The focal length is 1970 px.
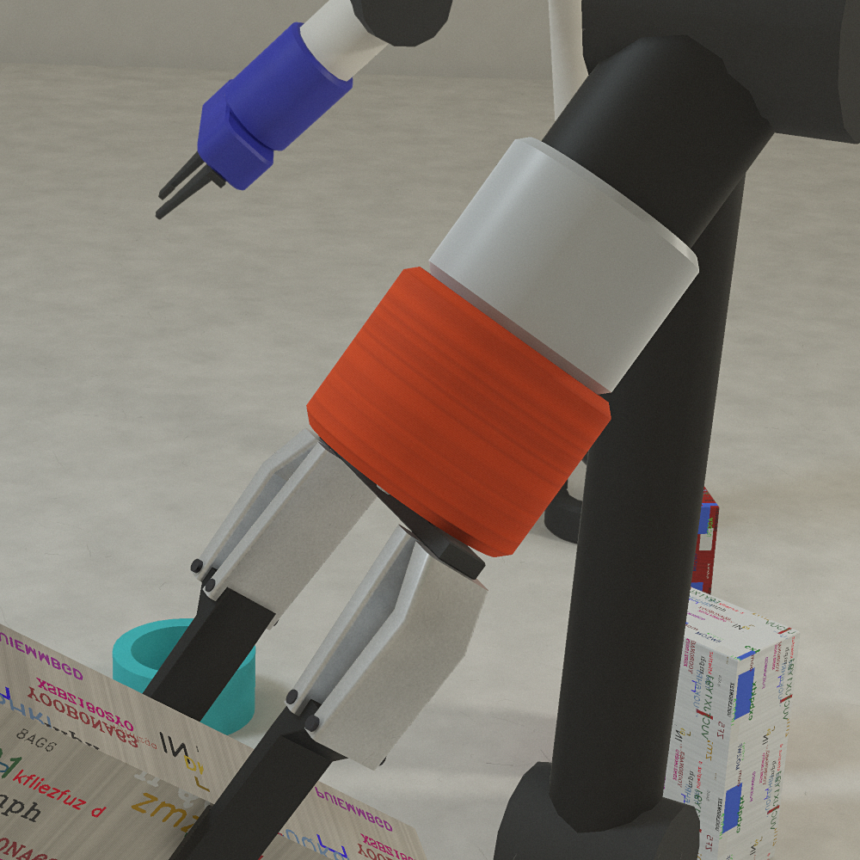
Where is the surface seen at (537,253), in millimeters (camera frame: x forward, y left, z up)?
(559, -31, 50)

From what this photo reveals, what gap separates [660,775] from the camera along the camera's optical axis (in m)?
0.936

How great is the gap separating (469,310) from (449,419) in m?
0.031

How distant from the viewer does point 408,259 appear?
2.640 meters

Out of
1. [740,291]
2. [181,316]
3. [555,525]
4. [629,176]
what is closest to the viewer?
[629,176]

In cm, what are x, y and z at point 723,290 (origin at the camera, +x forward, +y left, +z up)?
(87.6, -13.0, 6.2)

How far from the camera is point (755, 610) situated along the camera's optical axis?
163.0 cm

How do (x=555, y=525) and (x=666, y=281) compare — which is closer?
(x=666, y=281)

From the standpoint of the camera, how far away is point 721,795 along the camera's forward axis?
1.208m

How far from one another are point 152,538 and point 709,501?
59.7 cm

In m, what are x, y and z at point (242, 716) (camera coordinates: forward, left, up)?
(1.401, 0.133, -0.204)

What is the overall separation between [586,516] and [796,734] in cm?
58.5

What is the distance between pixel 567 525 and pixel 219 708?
0.462 m

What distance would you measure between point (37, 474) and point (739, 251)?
1.241 m

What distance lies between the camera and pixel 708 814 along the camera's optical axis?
4.001 ft

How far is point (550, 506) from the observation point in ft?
5.758

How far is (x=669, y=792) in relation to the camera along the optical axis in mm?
1239

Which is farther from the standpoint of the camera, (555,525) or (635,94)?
(555,525)

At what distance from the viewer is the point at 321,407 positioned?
578mm

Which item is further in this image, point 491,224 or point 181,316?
point 181,316

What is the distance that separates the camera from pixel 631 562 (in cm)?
89.6

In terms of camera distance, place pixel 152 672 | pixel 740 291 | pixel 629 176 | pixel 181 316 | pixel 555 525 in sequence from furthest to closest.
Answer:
pixel 740 291 > pixel 181 316 > pixel 555 525 > pixel 152 672 > pixel 629 176

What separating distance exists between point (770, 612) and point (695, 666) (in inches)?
17.39
